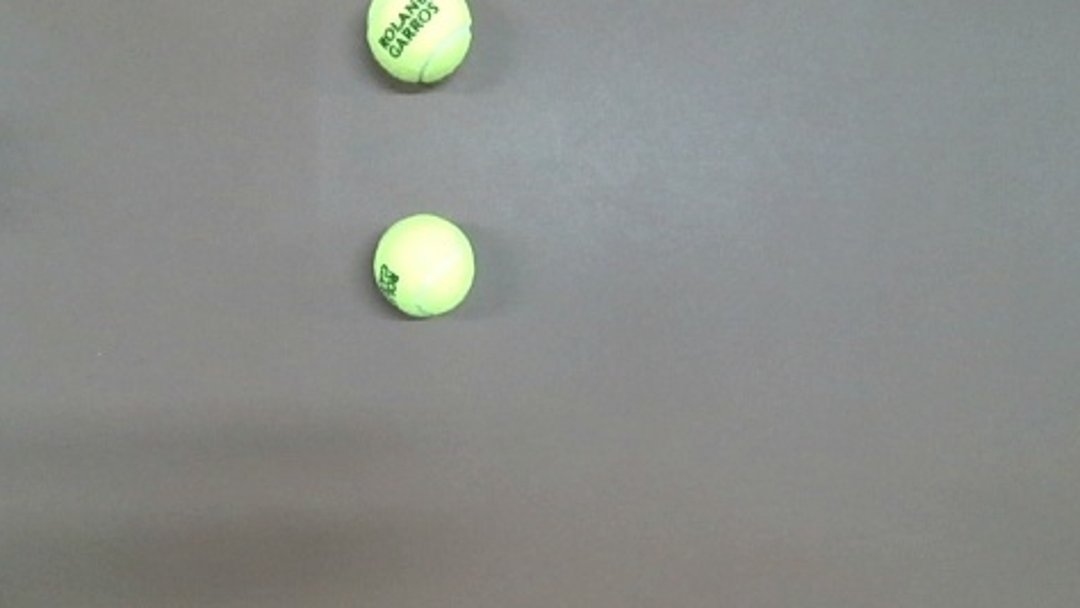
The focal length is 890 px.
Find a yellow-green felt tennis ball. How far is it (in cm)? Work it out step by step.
Pixel: (424, 253)
Edge pixels: (423, 215), (423, 315)
Span in the image = 315 - 215 = 100 px
Physical span ≈ 6.6 cm
Depth = focal length × physical span / span in the image = 890 × 6.6 / 100 = 58.7 cm
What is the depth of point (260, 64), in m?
0.611
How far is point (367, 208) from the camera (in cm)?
62.2
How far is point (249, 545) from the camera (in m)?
0.639
